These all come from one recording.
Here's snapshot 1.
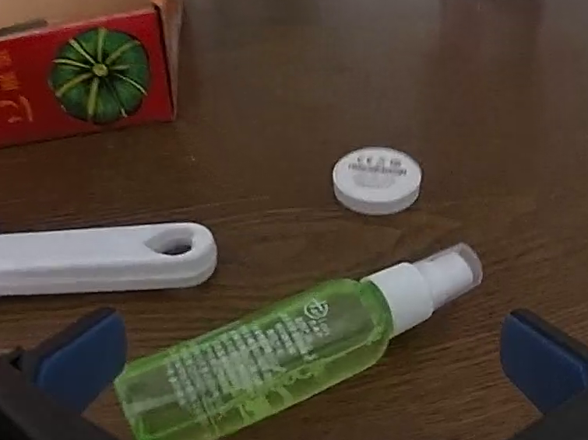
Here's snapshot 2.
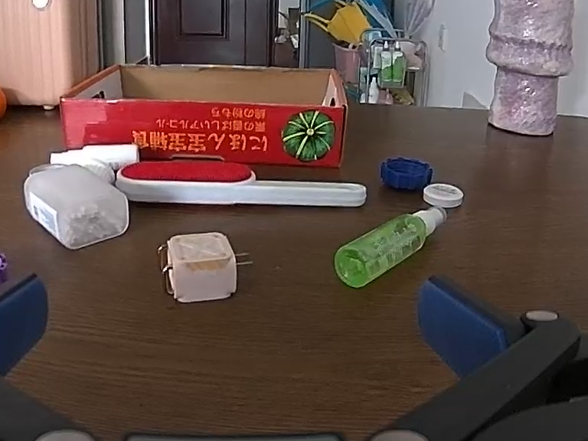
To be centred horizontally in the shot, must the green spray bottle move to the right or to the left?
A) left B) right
A
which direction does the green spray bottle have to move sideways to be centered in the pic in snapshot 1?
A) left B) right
B
